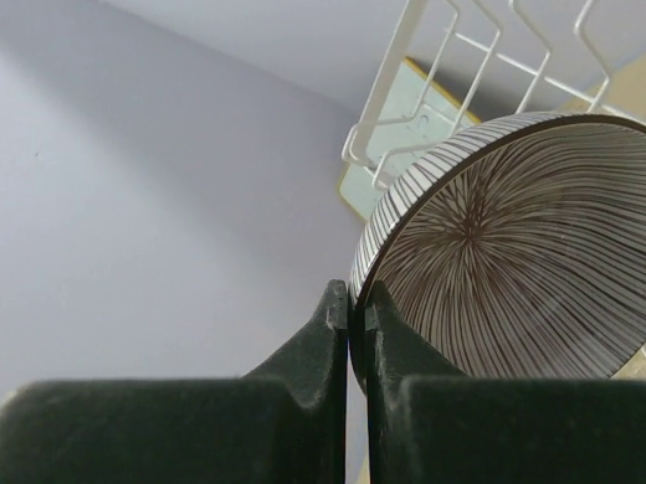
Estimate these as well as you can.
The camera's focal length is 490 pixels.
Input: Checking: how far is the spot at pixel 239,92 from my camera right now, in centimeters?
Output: 86.1
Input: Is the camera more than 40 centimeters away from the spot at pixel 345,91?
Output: yes
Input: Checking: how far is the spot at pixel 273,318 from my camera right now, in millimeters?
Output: 844
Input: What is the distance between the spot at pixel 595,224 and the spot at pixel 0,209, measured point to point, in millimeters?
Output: 935
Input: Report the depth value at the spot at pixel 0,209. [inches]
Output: 33.4
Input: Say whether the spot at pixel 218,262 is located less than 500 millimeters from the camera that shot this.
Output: no
